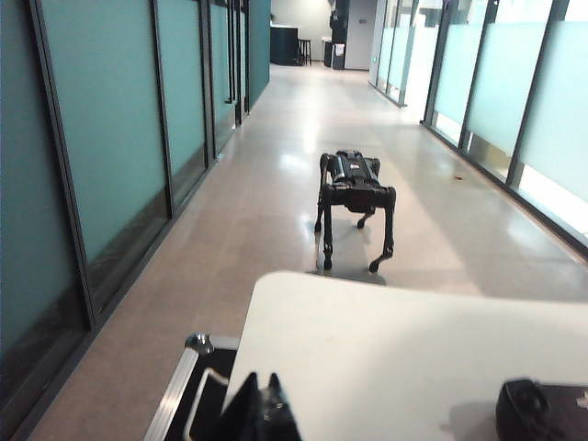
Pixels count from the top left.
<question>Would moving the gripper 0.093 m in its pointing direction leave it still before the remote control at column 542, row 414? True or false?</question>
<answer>True</answer>
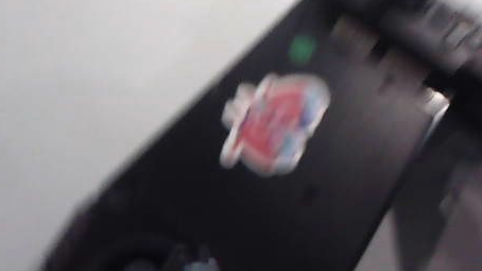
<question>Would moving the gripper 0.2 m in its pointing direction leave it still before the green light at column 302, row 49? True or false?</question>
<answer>False</answer>
